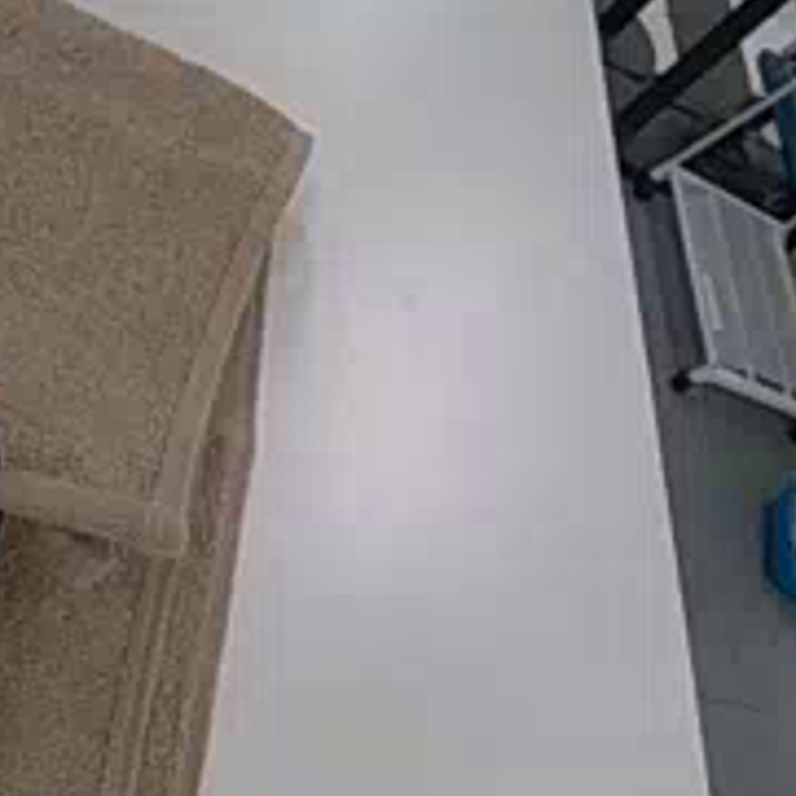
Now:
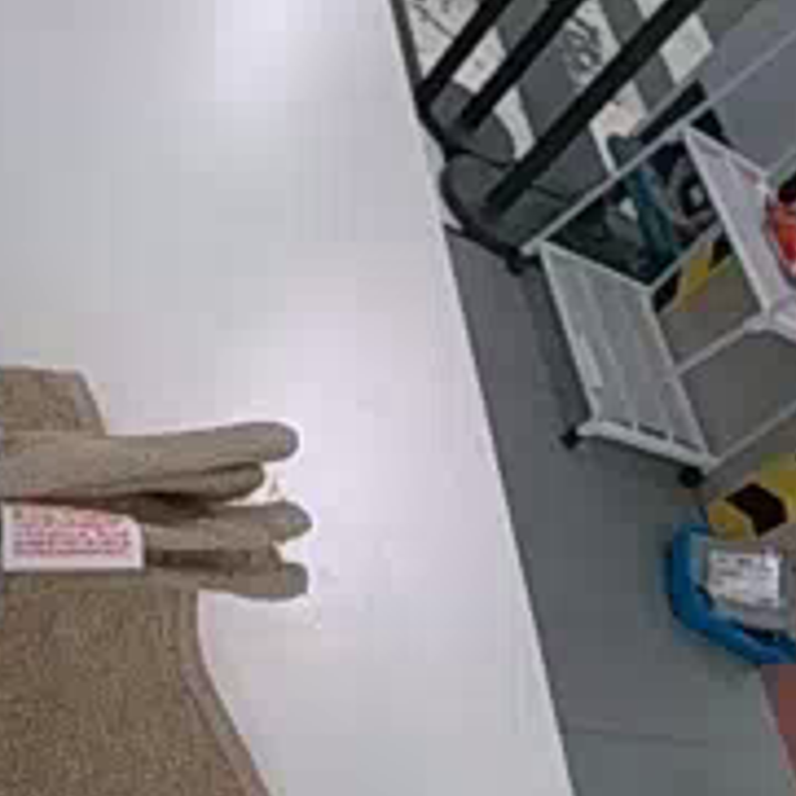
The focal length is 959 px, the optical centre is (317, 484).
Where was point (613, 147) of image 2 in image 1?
[763, 65]
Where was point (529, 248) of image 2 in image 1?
[660, 173]
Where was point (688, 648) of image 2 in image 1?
[778, 614]
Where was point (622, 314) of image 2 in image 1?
[751, 253]
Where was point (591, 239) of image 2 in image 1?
[726, 167]
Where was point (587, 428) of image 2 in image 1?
[699, 374]
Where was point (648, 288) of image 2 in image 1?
[783, 226]
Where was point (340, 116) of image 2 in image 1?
[518, 44]
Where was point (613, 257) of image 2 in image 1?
[748, 188]
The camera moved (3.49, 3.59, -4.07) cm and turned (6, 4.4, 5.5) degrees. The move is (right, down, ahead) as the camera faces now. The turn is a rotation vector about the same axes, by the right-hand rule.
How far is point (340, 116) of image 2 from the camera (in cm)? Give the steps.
Match in image 1: (518, 44)
Lens distortion: small
Corrected for the turn = (518, 44) rotated by (-6, -4.4, -5.5) degrees = (400, 152)
Parallax in x = 400 - 340 = 60 px
Pixels from centre = 400 - 317 = 83 px
Depth = (focal length · move right - pixels from centre · move ahead) / parallax = (959 · 3.49 - 83 · (-4.07)) / 60 = (3346.91 - (-337.81)) / 60 = 3684.72 / 60 = 61.4 cm
